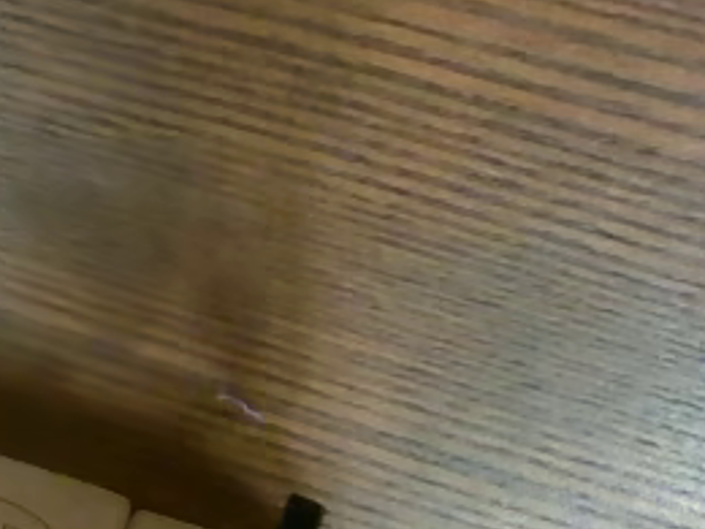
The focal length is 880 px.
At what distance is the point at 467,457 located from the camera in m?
0.115

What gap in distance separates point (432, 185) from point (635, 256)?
0.91 inches

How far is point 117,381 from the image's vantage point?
0.370 feet

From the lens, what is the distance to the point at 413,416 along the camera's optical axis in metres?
0.113

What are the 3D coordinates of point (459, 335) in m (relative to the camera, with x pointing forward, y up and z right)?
(0.108, -0.008, 0.012)

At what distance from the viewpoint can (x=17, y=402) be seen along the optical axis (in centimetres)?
11.5

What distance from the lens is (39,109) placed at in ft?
0.324

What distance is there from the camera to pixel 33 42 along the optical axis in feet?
0.314

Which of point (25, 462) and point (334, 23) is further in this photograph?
point (25, 462)

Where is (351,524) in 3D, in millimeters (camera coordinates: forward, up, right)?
(120, -35, -1)

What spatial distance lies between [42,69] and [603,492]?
0.085m

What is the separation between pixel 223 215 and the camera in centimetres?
10.3

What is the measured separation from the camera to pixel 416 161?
100 mm

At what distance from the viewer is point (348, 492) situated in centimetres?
11.8

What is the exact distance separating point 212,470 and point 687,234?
0.209ft

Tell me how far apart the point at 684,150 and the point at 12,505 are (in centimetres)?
9.0

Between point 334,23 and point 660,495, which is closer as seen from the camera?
point 334,23

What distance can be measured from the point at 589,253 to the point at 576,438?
2.4cm

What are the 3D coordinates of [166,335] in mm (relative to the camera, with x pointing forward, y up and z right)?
(110, -9, -24)
